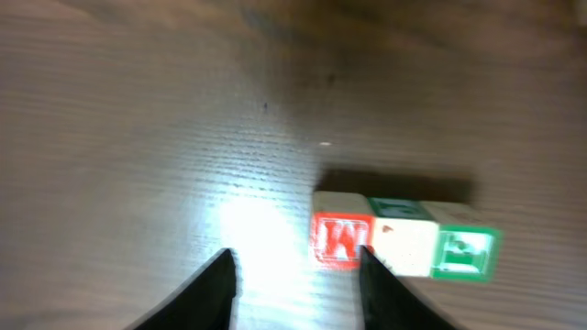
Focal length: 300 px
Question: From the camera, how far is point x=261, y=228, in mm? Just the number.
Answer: 181

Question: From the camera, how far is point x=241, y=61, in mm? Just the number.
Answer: 157

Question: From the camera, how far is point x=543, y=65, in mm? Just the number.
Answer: 152

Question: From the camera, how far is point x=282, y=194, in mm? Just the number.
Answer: 175

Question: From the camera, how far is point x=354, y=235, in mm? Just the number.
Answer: 147

